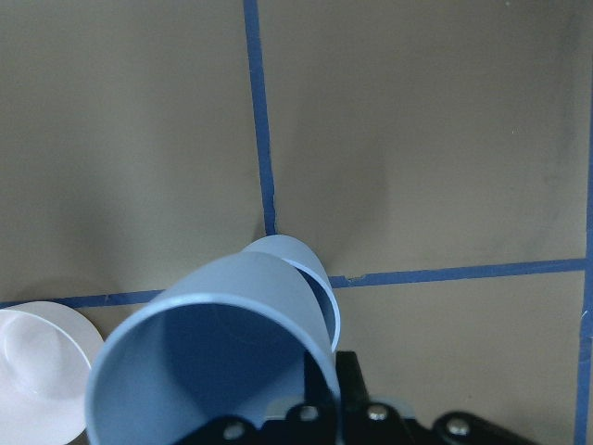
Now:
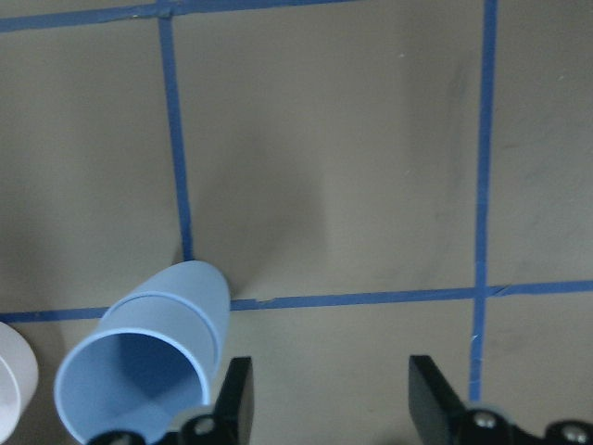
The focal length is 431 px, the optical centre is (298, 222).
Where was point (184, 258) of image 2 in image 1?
[267, 232]
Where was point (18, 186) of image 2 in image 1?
[88, 158]
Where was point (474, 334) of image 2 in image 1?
[585, 309]
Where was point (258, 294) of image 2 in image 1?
[348, 270]
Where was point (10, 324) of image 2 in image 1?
[77, 308]
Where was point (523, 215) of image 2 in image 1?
out of view
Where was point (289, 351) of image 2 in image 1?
[380, 333]
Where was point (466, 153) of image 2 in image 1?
[579, 108]
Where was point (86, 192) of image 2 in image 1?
[162, 162]
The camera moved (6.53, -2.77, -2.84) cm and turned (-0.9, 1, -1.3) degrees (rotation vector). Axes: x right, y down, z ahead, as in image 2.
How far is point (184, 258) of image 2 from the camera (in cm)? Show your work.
In image 1: (267, 232)
Lens distortion: small
Corrected for the turn = (267, 232) rotated by (0.9, -1, 1.3) degrees = (259, 224)
Disparity in x = 259 - 184 = 75 px
Pixels from centre = 259 - 298 = -39 px
Depth = (focal length × move right - pixels from centre × move ahead) / disparity = (431 × 6.53 - (-39) × (-2.84)) / 75 = (2814.43 - 110.76) / 75 = 2703.67 / 75 = 36.0 cm
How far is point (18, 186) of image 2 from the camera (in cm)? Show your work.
In image 1: (88, 158)
Lens distortion: small
Corrected for the turn = (88, 158) rotated by (0.9, -1, 1.3) degrees = (80, 146)
Disparity in x = 80 - 18 = 62 px
Pixels from centre = 80 - 298 = -218 px
Depth = (focal length × move right - pixels from centre × move ahead) / disparity = (431 × 6.53 - (-218) × (-2.84)) / 62 = (2814.43 - 619.12) / 62 = 2195.31 / 62 = 35.4 cm
